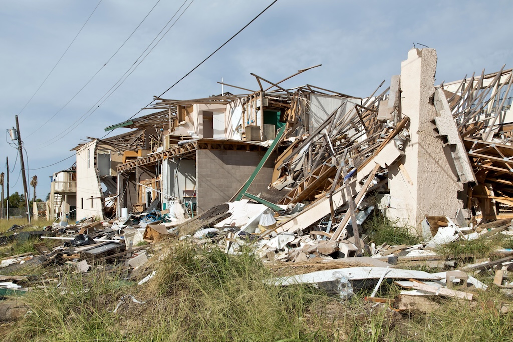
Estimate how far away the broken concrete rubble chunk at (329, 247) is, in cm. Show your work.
Opposite edges: (316, 249), (338, 247)
True span ≈ 40.0 cm
Apparent span = √((338 − 316)² + (249 − 247)²) = 22 px
Focal length ≈ 390 px
Distance = focal length × true span ÷ apparent span = 390 × 40.0 ÷ 22 = 709.1 cm
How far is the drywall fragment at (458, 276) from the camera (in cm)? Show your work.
Opposite edges: (445, 278), (468, 278)
True span ≈ 29.6 cm
Apparent span = 468 − 445 = 23 px
Distance = focal length × true span ÷ apparent span = 390 × 29.6 ÷ 23 = 501.9 cm
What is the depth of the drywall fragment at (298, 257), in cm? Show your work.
Opposite edges: (289, 258), (306, 255)
True span ≈ 32.6 cm
Apparent span = √((306 − 289)² + (258 − 255)²) = 17 px
Distance = focal length × true span ÷ apparent span = 390 × 32.6 ÷ 17 = 747.9 cm
